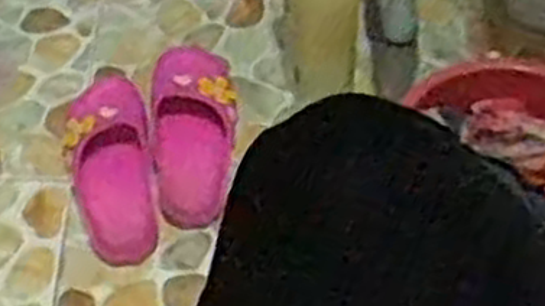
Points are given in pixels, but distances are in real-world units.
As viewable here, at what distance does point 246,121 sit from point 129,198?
0.146 m

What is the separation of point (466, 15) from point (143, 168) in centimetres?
39.7

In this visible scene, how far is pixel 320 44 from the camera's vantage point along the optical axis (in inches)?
42.38

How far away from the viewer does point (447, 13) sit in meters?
1.200

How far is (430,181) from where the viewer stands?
639mm

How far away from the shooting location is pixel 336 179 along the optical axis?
64.6cm

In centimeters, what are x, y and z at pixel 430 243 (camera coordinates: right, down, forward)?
(9.7, 5.5, 67.2)

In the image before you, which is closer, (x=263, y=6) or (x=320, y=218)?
(x=320, y=218)

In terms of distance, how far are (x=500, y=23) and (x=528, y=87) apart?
21.8 centimetres

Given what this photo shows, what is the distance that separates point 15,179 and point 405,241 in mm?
586

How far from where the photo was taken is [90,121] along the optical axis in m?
1.100

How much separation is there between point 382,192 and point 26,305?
52.2 cm

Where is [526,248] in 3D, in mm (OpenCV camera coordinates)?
(154, 58, 666)

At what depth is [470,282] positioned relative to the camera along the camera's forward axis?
2.252ft

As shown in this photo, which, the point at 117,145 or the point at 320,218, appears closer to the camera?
the point at 320,218

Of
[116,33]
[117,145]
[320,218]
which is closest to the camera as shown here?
[320,218]

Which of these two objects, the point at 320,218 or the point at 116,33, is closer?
the point at 320,218

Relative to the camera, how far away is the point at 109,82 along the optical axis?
3.918 feet

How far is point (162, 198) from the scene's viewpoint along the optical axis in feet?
3.610

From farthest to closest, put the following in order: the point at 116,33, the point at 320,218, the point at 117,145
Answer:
the point at 116,33 → the point at 117,145 → the point at 320,218

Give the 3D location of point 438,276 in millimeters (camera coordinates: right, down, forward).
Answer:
(104, 77, 686)

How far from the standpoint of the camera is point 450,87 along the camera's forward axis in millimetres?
974

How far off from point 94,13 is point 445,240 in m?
0.709
